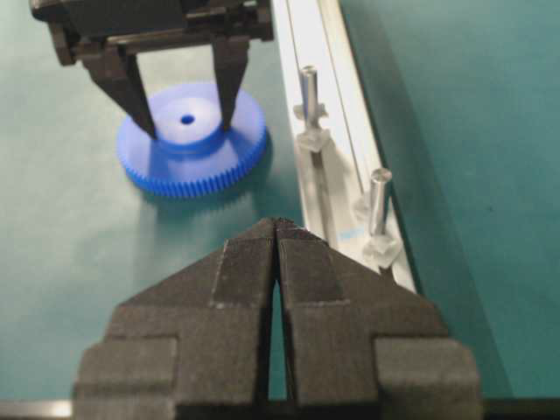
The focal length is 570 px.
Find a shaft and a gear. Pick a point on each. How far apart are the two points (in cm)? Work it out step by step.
Shaft: at (379, 197), depth ~ 32.6 cm
Gear: at (197, 171), depth ~ 42.0 cm
Gap in the image plane ~ 12.0 cm
Depth gap = 42.0 - 32.6 = 9.4 cm
Total distance = sqrt(gap in the image plane**2 + depth gap**2) = sqrt(12.0**2 + 9.4**2) = 15.2 cm
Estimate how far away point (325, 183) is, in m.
0.392
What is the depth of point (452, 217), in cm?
39.1
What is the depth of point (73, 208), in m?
0.433
